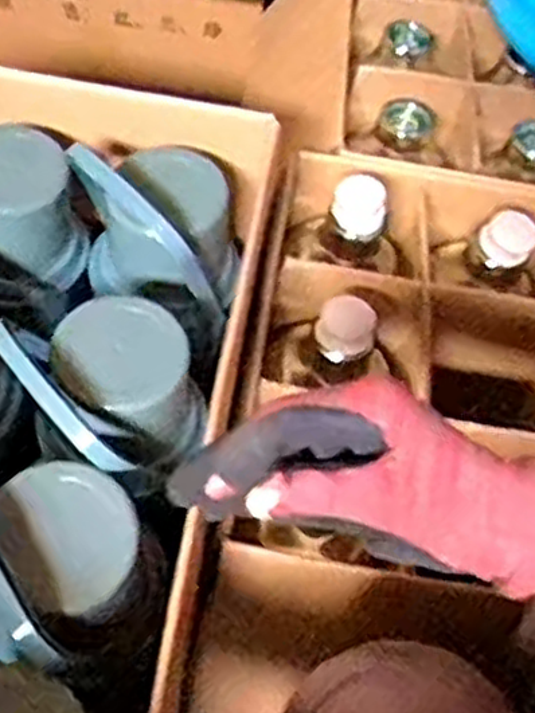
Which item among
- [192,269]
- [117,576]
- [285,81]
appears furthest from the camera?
[285,81]

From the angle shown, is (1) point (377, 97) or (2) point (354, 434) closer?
(2) point (354, 434)

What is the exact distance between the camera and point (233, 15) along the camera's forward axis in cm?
113.1

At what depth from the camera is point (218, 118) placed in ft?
2.253

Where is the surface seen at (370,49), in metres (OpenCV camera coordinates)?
(0.101, -0.306, 0.907)

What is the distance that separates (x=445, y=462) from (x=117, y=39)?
968mm

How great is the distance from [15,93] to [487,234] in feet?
1.278

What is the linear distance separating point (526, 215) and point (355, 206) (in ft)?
0.477

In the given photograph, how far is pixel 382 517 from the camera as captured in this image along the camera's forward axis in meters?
0.360

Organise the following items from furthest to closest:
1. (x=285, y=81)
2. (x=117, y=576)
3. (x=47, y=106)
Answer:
(x=285, y=81), (x=47, y=106), (x=117, y=576)

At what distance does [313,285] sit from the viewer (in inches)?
28.17

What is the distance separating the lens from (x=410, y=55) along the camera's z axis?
34.47 inches

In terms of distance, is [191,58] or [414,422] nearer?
[414,422]

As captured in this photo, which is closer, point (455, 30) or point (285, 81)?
point (455, 30)

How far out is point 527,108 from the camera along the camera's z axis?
0.825 metres

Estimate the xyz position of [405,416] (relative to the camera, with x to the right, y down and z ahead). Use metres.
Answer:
(0.054, 0.023, 0.368)

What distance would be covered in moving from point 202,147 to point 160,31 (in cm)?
53.3

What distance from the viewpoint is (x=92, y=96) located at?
70.9 cm

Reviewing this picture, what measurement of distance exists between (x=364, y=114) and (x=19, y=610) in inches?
22.33

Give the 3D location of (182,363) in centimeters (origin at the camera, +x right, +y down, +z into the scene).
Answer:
(-5.5, 0.4, 58.9)

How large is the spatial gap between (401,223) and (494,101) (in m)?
0.147

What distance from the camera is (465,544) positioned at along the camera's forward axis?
36.3cm

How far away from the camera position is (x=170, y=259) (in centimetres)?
63.4
